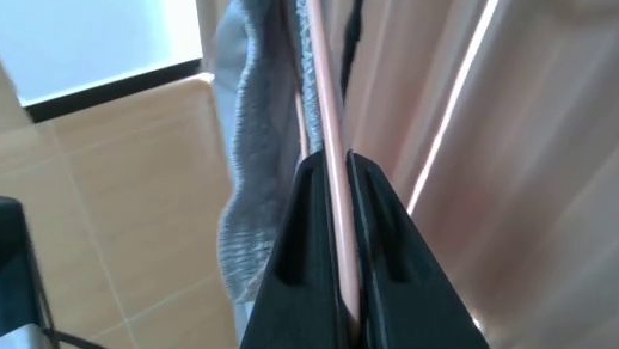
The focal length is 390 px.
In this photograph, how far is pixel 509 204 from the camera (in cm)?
80.3

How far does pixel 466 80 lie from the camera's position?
0.74m

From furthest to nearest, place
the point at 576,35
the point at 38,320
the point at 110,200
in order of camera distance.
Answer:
the point at 110,200 > the point at 576,35 > the point at 38,320

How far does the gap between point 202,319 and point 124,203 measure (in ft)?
1.87

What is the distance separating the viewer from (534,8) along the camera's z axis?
1.877 ft

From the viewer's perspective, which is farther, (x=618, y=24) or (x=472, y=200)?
(x=472, y=200)

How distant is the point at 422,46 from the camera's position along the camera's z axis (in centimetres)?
73.4

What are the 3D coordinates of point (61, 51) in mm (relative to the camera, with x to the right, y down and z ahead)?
(-1066, -527, 1658)

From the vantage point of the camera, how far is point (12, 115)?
5.751ft

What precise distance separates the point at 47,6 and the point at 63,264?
1.02 m

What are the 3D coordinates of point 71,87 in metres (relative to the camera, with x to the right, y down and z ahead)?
(-1.097, -0.399, 1.776)

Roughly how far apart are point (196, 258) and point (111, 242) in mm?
314

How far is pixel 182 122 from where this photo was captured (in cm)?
173.5

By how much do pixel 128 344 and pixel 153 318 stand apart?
9.5cm

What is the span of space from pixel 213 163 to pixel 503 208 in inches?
43.62

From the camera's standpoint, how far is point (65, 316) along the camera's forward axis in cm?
117.1

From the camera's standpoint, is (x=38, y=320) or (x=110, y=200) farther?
(x=110, y=200)

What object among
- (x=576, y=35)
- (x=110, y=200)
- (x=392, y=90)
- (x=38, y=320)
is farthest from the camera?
(x=110, y=200)

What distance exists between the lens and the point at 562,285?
808mm

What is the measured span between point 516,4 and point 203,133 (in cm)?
135.0

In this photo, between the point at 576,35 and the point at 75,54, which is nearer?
the point at 576,35

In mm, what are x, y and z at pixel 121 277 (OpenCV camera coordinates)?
(-617, 339, 1259)

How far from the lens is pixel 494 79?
2.212 feet
